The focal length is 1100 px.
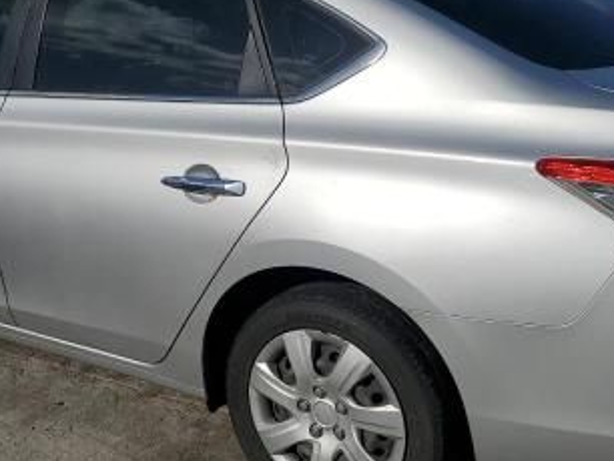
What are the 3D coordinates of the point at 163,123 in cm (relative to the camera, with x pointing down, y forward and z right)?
(-31, 314, -41)

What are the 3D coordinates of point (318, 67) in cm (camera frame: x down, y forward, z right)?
(-44, 297, 3)

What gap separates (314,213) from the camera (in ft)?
9.26

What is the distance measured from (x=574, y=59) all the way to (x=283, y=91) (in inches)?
30.5

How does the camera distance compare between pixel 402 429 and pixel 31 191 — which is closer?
pixel 402 429

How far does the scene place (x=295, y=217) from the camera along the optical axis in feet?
9.36

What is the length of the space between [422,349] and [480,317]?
21cm

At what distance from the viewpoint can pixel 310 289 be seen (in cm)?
292

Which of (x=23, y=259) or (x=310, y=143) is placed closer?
(x=310, y=143)

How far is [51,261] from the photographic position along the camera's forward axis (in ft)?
11.1

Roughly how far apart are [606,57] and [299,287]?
105 centimetres

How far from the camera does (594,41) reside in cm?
317

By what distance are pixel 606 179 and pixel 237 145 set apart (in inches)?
38.5

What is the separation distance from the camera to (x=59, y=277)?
340 cm

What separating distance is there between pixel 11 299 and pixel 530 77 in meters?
1.83

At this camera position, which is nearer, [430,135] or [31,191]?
[430,135]

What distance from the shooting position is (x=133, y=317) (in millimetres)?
3290

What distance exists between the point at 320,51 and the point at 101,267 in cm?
94

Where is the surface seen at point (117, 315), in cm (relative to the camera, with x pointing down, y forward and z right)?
(26, 333, -58)

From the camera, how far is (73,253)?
3331 millimetres

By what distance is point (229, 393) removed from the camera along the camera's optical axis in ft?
10.4
